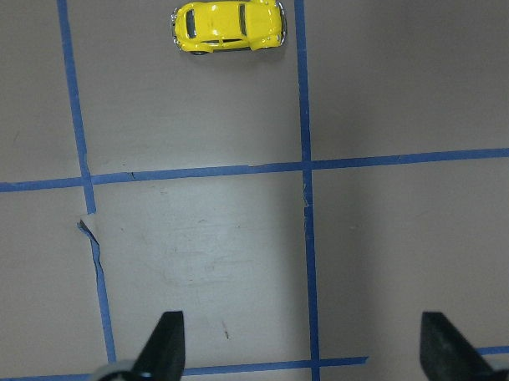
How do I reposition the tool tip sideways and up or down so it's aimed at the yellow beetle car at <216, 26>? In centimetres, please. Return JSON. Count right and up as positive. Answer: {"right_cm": -6.5, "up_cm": 18.6}
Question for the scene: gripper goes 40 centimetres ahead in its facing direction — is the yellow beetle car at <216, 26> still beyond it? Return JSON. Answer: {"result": false}
